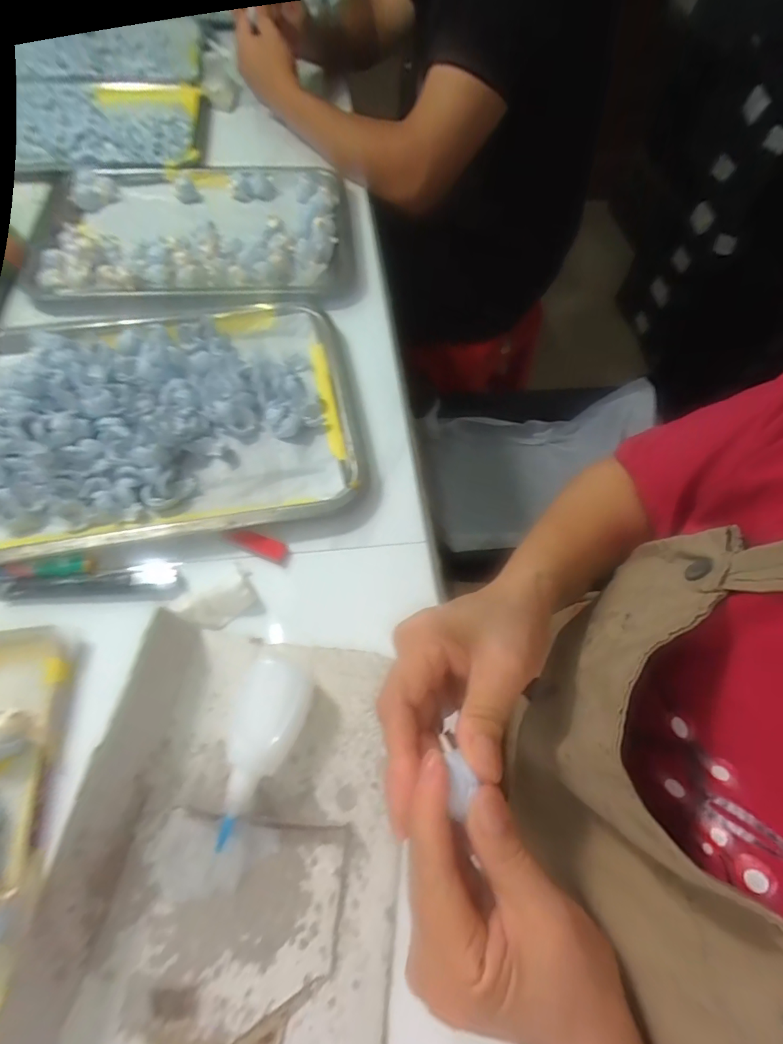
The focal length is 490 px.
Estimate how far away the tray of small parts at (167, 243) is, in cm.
56.6
